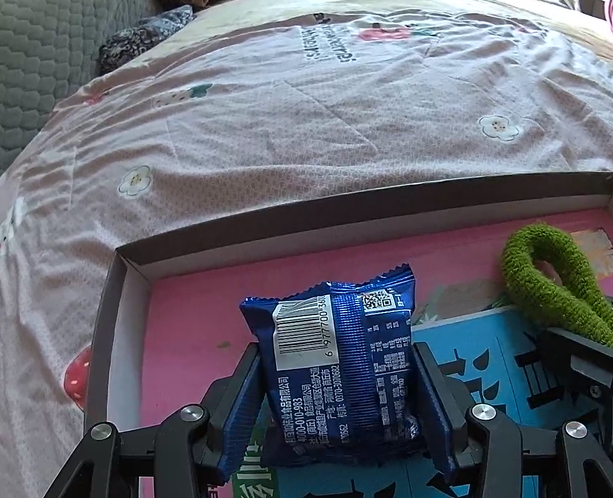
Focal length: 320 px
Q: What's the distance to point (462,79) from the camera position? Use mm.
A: about 237 mm
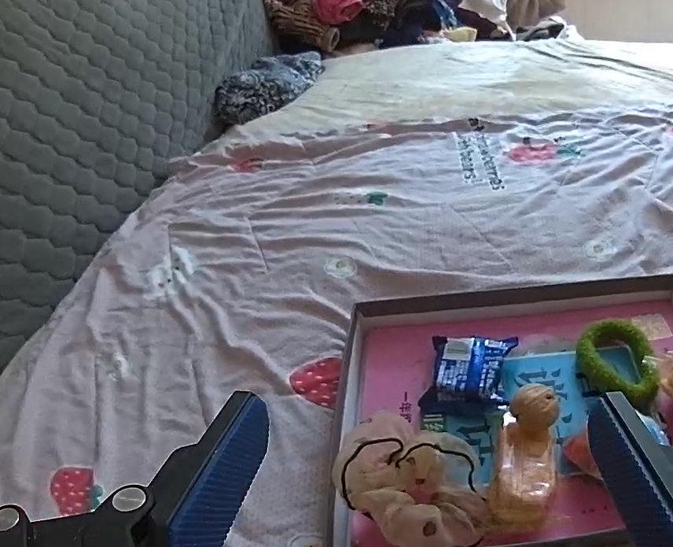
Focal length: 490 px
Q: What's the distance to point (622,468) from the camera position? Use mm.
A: about 85 mm
